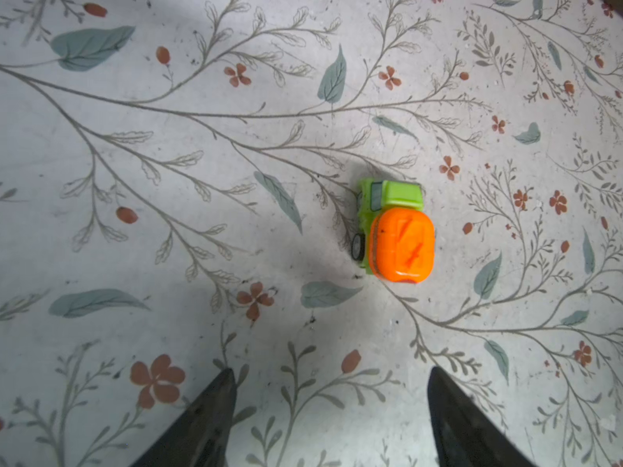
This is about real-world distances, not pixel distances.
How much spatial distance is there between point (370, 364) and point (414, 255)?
2.35 inches

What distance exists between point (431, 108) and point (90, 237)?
0.185 meters

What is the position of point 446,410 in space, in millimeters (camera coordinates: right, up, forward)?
(41, -50, 76)

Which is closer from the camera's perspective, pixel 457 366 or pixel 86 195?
pixel 86 195

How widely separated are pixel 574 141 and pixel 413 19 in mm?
150

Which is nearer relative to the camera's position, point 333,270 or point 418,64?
point 333,270

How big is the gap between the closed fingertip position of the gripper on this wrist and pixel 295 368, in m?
0.032

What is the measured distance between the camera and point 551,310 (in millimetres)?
159

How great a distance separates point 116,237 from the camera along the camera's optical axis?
4.49 inches

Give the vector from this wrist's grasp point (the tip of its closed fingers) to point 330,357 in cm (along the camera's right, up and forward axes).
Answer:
(0.3, -0.5, 3.2)

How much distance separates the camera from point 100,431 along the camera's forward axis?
0.104 meters

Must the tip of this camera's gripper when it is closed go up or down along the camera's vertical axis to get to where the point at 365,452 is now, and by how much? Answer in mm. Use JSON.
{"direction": "down", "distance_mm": 46}

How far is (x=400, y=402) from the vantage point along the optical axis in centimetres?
13.0

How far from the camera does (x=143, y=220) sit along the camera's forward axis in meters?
0.117

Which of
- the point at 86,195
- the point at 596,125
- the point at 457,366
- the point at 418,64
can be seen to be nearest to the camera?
the point at 86,195

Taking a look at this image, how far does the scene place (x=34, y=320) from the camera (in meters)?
0.105

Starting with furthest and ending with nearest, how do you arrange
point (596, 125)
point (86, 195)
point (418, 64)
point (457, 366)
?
point (596, 125) → point (418, 64) → point (457, 366) → point (86, 195)

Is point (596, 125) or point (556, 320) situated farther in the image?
point (596, 125)

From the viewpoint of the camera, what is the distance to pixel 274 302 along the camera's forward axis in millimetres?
123

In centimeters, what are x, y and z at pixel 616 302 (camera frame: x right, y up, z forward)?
(22.1, -4.7, 17.3)

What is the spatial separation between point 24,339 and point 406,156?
0.602 ft

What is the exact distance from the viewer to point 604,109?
0.199m

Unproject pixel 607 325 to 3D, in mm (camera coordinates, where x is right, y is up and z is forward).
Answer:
(208, -60, 168)

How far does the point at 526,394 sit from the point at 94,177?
0.805 feet

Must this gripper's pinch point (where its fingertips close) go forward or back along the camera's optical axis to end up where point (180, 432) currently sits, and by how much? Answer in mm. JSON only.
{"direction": "back", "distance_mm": 25}

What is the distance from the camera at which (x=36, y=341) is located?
104mm

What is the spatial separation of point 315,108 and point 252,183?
0.170 ft
